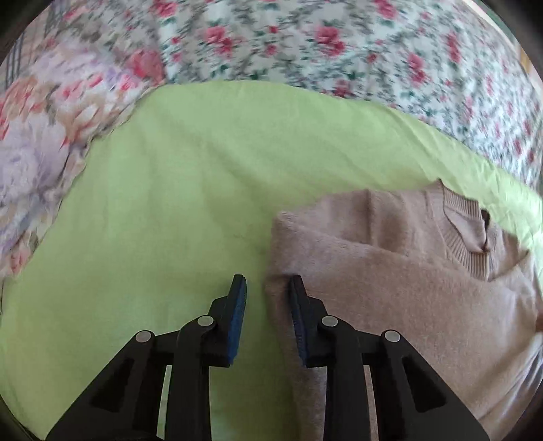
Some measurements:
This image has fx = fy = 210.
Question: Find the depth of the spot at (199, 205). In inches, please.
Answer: 6.0in.

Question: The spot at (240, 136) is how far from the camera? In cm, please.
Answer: 19.0cm.

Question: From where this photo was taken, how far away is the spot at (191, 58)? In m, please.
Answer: 0.214m.

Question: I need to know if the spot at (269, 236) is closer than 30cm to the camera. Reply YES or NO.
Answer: YES.

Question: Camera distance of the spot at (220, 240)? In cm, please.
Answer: 14.1cm.

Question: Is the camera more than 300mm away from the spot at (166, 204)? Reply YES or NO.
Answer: NO.

